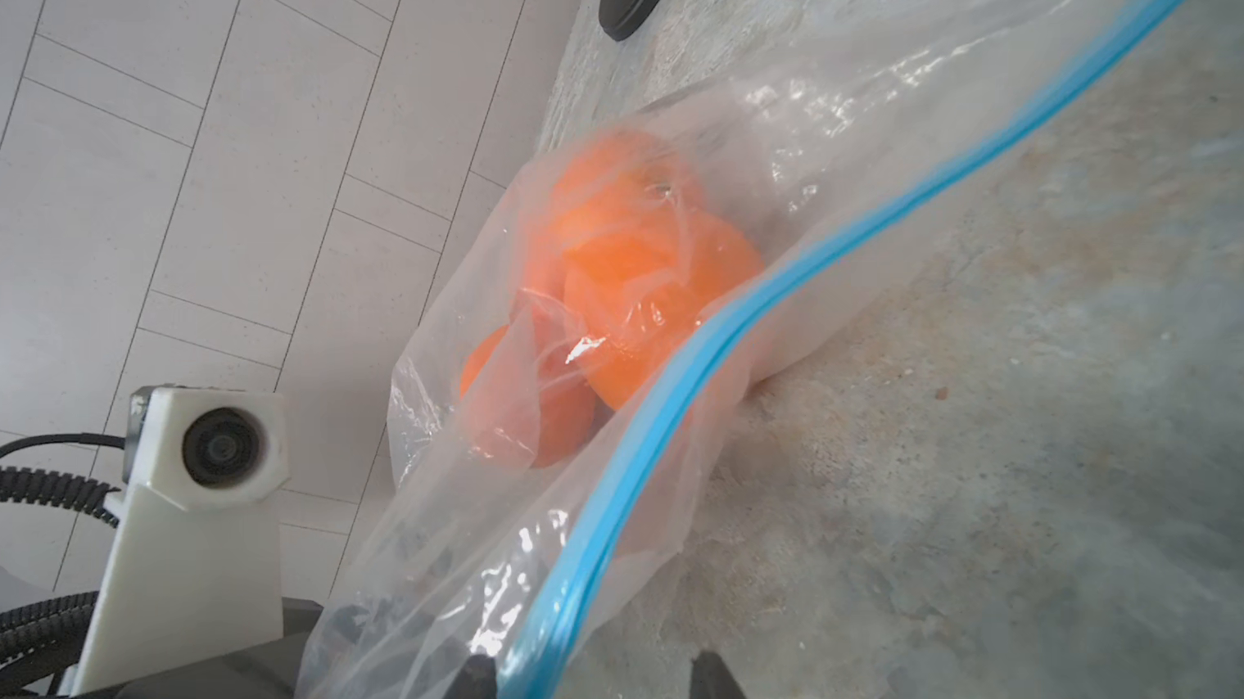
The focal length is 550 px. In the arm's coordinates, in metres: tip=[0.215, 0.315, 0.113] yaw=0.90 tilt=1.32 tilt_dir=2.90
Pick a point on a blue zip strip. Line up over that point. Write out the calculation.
Blue zip strip: at (552, 627)
Going straight down, the gripper lands at: (595, 673)
Gap right in the image ≈ 0.005 m, after correcting for the viewing angle (in raw pixels, the point is left of the landing spot)
Gap up in the image ≈ 0.004 m
Image right, in the arm's axes = (cos(yaw), sin(yaw)) = (cos(0.90), sin(0.90)) = (0.622, 0.783)
Image up, in the arm's axes = (-sin(yaw), cos(yaw)) = (-0.783, 0.622)
Move = gap right * image right + gap up * image up = 0.005 * (0.622, 0.783) + 0.004 * (-0.783, 0.622) = (0.000, 0.006) m
New position = tip + move = (0.215, 0.315) + (0.000, 0.006) = (0.215, 0.321) m
Length of the move = sqrt(0.000^2 + 0.006^2) = 0.006 m
Already lined up (within 0.02 m)? 0.006 < 0.02, so yes
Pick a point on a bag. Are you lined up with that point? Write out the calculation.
Bag: at (683, 248)
Going straight down, the gripper lands at: (595, 673)
Gap right in the image ≈ -0.005 m, after correcting for the viewing angle (in raw pixels, the point is right of the landing spot)
Gap up in the image ≈ 0.121 m
Image right, in the arm's axes = (cos(yaw), sin(yaw)) = (cos(0.90), sin(0.90)) = (0.622, 0.783)
Image up, in the arm's axes = (-sin(yaw), cos(yaw)) = (-0.783, 0.622)
Move = gap right * image right + gap up * image up = -0.005 * (0.622, 0.783) + 0.121 * (-0.783, 0.622) = (-0.098, 0.071) m
New position = tip + move = (0.215, 0.315) + (-0.098, 0.071) = (0.117, 0.386) m
Length of the move = sqrt((-0.098)^2 + 0.071^2) = 0.121 m
Lined up (within 0.02 m)? 0.121 >= 0.02, so no
